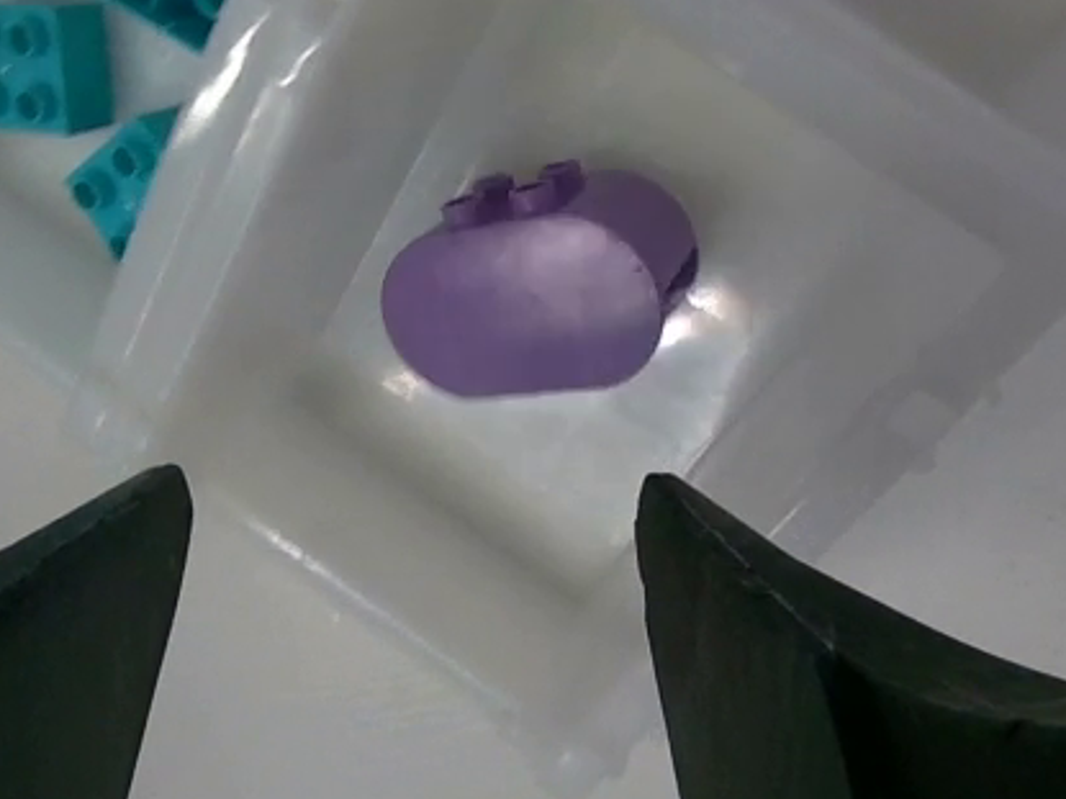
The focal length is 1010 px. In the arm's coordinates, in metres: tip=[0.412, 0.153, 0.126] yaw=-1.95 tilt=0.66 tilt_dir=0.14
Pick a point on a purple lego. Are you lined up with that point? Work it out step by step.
Purple lego: at (540, 286)
Going straight down, the gripper lands at: (543, 359)
Gap right in the image ≈ -0.001 m
Gap up in the image ≈ 0.016 m
Image right, in the arm's axes = (cos(yaw), sin(yaw)) = (cos(-1.95), sin(-1.95)) = (-0.370, -0.929)
Image up, in the arm's axes = (-sin(yaw), cos(yaw)) = (0.929, -0.370)
Move = gap right · image right + gap up · image up = -0.001 · (-0.370, -0.929) + 0.016 · (0.929, -0.370) = (0.015, -0.005) m
Target = tip + move = (0.412, 0.153) + (0.015, -0.005) = (0.427, 0.148) m
Length of the move = √(0.015² + (-0.005)²) = 0.016 m
Lined up (within 0.02 m)? 0.016 < 0.02, so yes
